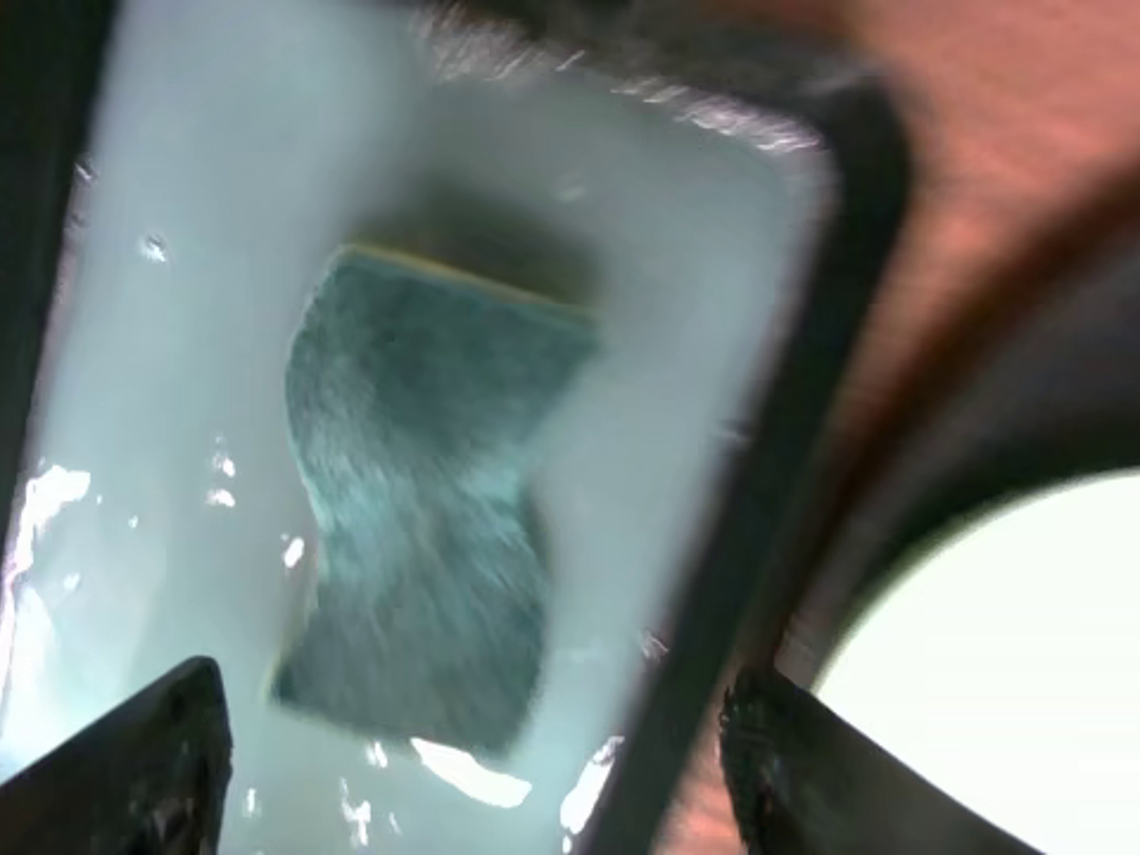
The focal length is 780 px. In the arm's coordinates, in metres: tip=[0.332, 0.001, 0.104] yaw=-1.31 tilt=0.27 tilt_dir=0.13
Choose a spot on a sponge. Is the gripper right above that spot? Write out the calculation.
Sponge: at (423, 521)
Going straight down, the gripper lands at: (458, 502)
Offset right in the picture ≈ -0.008 m
Offset up in the picture ≈ -0.005 m
Picture right, in the arm's axes = (cos(yaw), sin(yaw)) = (cos(-1.31), sin(-1.31)) = (0.258, -0.966)
Picture up, in the arm's axes = (-sin(yaw), cos(yaw)) = (0.966, 0.258)
Move = offset right × picture right + offset up × picture up = -0.008 × (0.258, -0.966) + (-0.005) × (0.966, 0.258) = (-0.007, 0.006) m
Target = tip + move = (0.332, 0.001) + (-0.007, 0.006) = (0.325, 0.007) m
Distance to move = √((-0.007)² + 0.006²) = 0.009 m
Lined up (within 0.02 m)? 0.009 < 0.02, so yes
